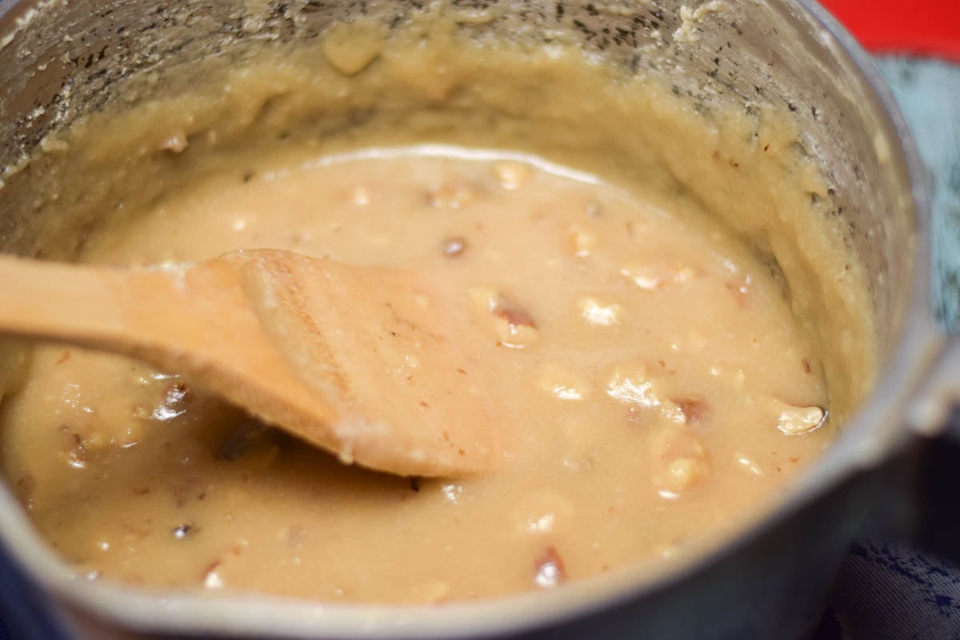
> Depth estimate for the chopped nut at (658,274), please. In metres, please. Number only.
0.324
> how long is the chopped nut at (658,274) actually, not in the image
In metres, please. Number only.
0.015
